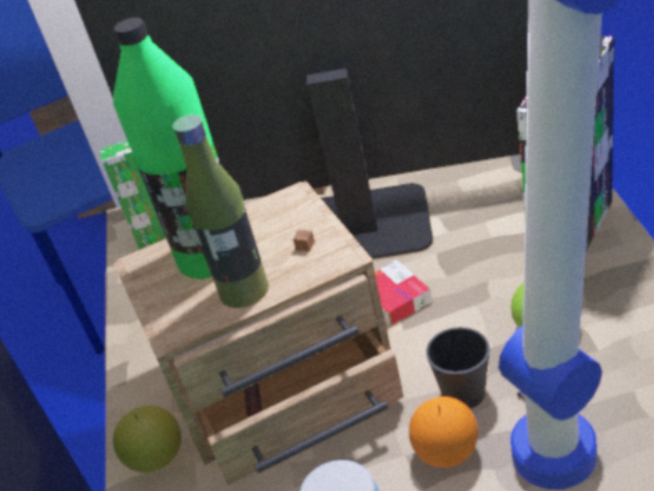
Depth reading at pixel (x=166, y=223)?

1055 millimeters.

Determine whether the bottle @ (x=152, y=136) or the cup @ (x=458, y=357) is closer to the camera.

The bottle.

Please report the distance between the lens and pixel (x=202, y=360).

1020 millimeters.

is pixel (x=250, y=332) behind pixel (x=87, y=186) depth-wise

Nope.

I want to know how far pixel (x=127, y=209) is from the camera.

1443 millimeters.

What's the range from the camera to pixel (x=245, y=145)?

1331 millimeters.

